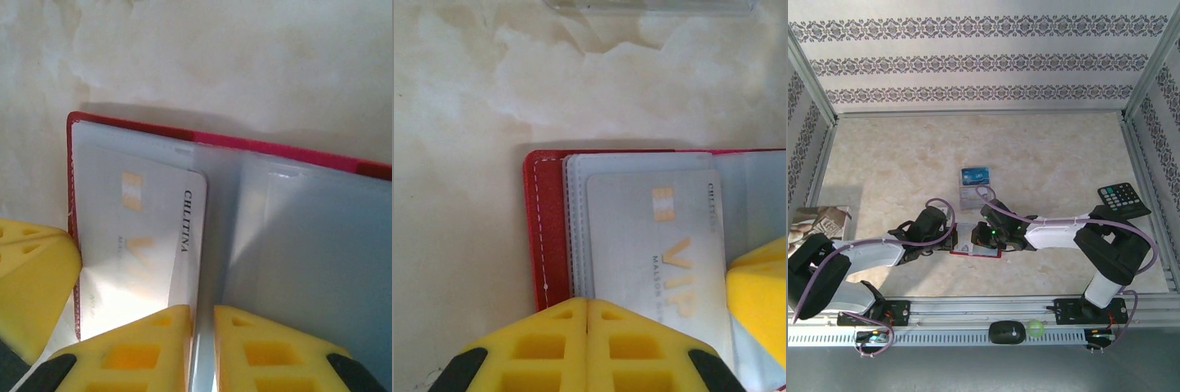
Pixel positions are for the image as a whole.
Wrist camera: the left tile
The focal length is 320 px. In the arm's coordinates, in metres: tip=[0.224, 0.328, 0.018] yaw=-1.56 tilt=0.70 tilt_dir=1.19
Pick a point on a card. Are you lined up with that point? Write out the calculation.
Card: pixel (145, 237)
Going straight down, the gripper lands at: (213, 313)
Gap right in the picture ~ -0.026 m
Gap up in the picture ~ 0.020 m
Picture right, in the arm's axes = (cos(yaw), sin(yaw)) = (cos(-1.56), sin(-1.56)) = (0.011, -1.000)
Picture up, in the arm's axes = (-sin(yaw), cos(yaw)) = (1.000, 0.011)
Move = gap right * picture right + gap up * picture up = -0.026 * (0.011, -1.000) + 0.020 * (1.000, 0.011) = (0.020, 0.026) m
Goal = tip + move = (0.224, 0.328) + (0.020, 0.026) = (0.244, 0.354) m
Distance to move = sqrt(0.020**2 + 0.026**2) = 0.033 m
Lined up (within 0.02 m)? 0.033 >= 0.02, so no
